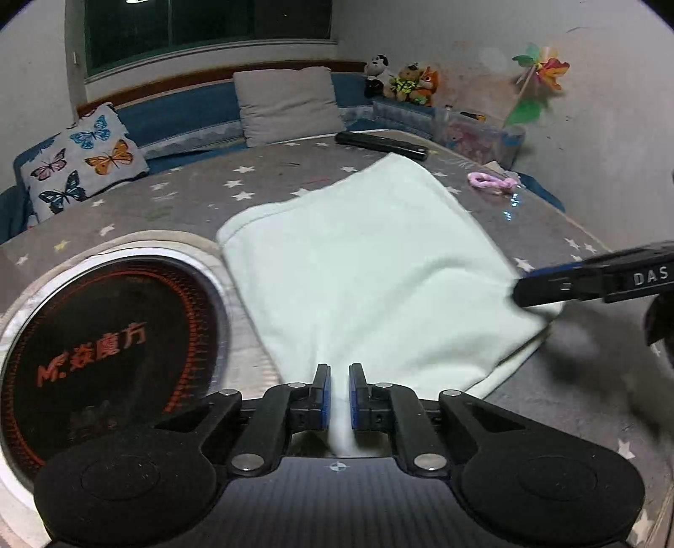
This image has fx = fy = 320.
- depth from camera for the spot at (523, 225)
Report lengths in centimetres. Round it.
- Around 34 centimetres
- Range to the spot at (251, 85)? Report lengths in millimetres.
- Around 1377 millimetres
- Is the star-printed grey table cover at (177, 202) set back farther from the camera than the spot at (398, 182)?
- Yes
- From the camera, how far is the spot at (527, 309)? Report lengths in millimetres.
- Around 185 millimetres
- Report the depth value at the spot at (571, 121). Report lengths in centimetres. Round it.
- Around 98 centimetres
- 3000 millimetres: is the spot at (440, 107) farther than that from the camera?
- No
